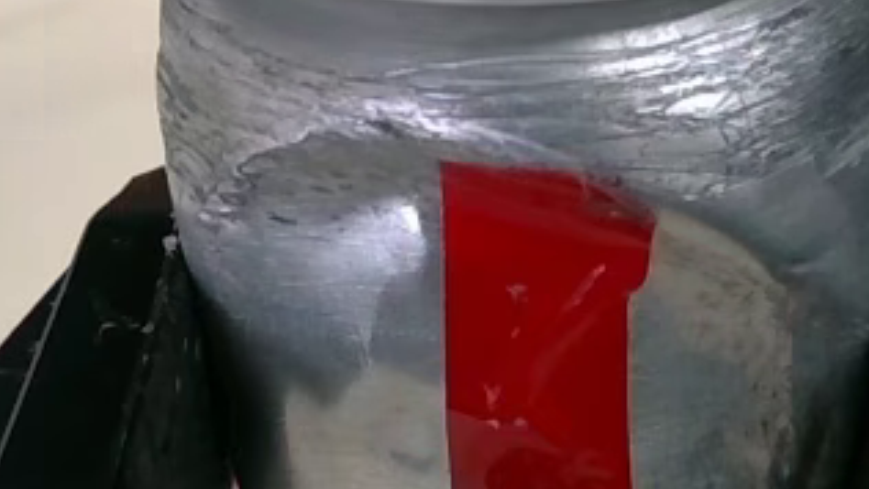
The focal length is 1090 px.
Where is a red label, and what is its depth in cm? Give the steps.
Position in the image: (548, 454)
Edges: (449, 458), (631, 458)
Apparent size = 631 - 449 = 182 px
True size ≈ 1.1 cm
Depth = focal length × true size / apparent size = 1090 × 1.1 / 182 = 6.6 cm
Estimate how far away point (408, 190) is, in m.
0.060
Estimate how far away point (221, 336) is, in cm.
7.3
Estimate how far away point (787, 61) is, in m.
0.059
